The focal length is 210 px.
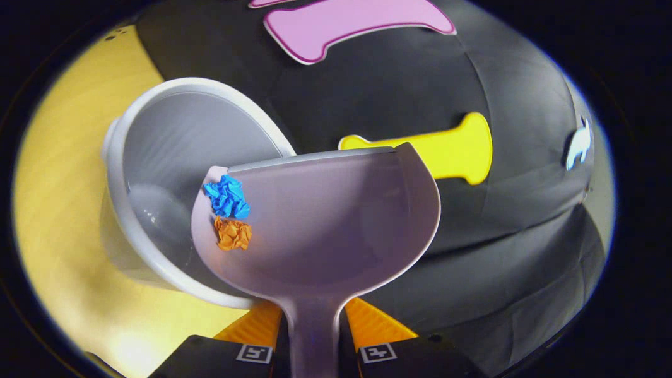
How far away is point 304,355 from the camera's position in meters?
0.07

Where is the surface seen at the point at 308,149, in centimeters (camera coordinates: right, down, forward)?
(-4.5, -7.5, 33.1)

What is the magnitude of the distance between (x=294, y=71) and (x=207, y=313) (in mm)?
477

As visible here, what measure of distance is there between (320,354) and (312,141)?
31.3cm

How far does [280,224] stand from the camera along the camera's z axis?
0.17 m

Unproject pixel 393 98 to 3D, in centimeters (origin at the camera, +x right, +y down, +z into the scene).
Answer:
(8.5, -14.8, 25.7)

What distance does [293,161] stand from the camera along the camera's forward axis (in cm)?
19.1

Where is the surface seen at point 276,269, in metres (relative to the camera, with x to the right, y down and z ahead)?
(-0.047, 0.073, 0.146)

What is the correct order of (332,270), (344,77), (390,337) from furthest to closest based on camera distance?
1. (344,77)
2. (332,270)
3. (390,337)

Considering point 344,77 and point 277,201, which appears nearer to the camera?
point 277,201

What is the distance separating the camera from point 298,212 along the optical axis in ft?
0.56

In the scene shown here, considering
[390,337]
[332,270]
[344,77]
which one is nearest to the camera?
[390,337]

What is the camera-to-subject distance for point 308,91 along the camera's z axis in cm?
26.4

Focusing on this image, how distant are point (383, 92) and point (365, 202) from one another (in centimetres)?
19.3

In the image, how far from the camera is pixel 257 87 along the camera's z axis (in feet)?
0.86

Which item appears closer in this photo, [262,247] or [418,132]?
[262,247]

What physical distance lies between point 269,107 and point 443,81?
27.2cm

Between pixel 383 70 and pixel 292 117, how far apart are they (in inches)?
6.36

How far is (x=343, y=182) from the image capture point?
0.593 feet

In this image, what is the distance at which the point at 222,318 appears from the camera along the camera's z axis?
252 millimetres

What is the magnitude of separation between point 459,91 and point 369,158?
0.21 meters

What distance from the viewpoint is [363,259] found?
15.2cm

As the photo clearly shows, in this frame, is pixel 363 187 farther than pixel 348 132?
No
